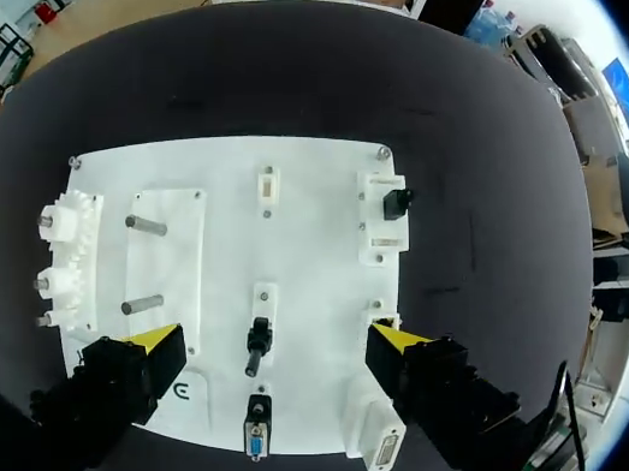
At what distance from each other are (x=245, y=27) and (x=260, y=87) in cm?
10.1

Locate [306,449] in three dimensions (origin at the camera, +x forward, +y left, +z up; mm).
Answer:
(154, 1, -176)

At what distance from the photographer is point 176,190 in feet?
0.53

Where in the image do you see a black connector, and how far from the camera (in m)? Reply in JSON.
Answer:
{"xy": [397, 203], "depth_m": 0.134}

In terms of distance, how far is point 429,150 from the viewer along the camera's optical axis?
0.20 m

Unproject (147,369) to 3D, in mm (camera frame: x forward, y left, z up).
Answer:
(63, 55, -45)

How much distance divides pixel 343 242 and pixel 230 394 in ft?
0.46

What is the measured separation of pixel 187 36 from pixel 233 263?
260 millimetres

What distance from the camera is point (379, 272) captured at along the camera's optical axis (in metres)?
0.17

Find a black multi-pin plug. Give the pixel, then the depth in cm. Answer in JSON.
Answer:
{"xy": [255, 425], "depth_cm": 11.4}

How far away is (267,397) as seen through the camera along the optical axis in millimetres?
145

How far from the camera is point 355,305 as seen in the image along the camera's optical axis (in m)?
0.17

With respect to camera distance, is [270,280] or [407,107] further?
[407,107]

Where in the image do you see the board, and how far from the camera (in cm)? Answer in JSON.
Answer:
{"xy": [312, 248], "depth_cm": 17.2}

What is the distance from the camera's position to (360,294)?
0.17 m

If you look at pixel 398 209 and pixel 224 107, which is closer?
pixel 398 209

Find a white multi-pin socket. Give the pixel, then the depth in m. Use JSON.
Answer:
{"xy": [383, 447], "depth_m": 0.105}

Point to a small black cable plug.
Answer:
(257, 340)

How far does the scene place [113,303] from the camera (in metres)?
0.15

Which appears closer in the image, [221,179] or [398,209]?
[398,209]

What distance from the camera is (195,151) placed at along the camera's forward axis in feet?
0.56

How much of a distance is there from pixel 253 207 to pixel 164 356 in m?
0.12
